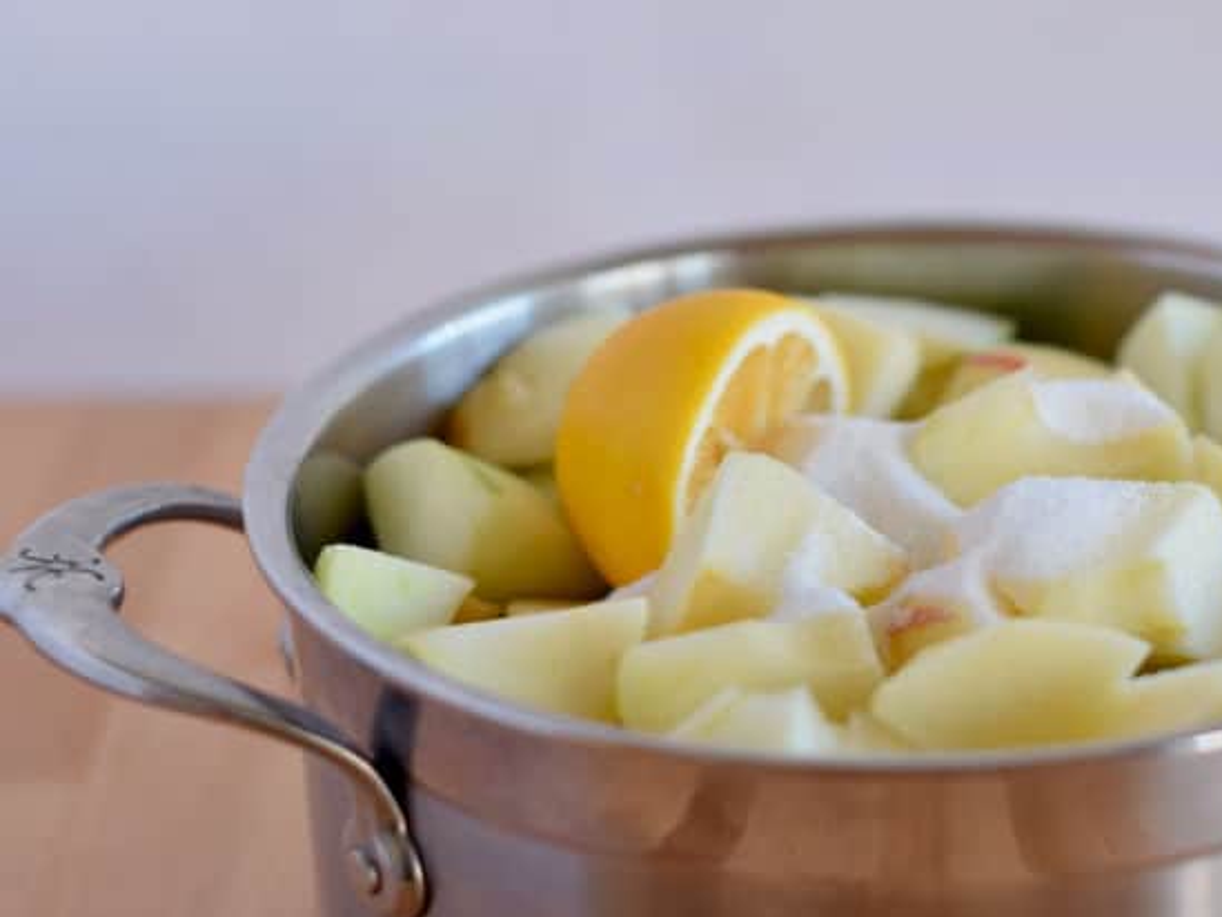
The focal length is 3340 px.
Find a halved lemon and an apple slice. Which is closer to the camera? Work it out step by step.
Halved lemon: at (682, 412), depth ≈ 66.6 cm
Apple slice: at (1009, 686), depth ≈ 57.8 cm
Comparison: 57.8 < 66.6
Closer: apple slice
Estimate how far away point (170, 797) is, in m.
0.740
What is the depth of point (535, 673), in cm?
60.9
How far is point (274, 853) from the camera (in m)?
0.720
